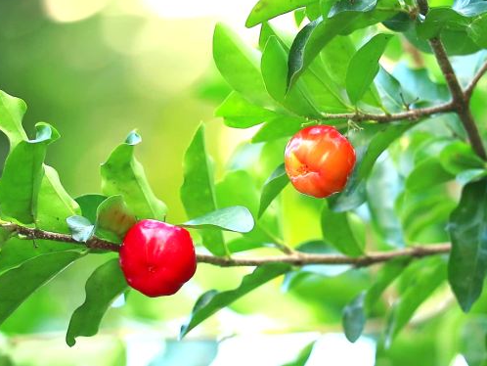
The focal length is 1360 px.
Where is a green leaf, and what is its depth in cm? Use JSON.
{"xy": [200, 190], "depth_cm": 39.6}
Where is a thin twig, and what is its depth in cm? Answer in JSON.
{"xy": [395, 115], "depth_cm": 39.0}
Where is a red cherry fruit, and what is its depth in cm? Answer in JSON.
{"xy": [156, 257], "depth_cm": 35.9}
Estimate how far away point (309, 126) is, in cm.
38.1
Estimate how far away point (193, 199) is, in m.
0.396
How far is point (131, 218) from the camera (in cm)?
36.9
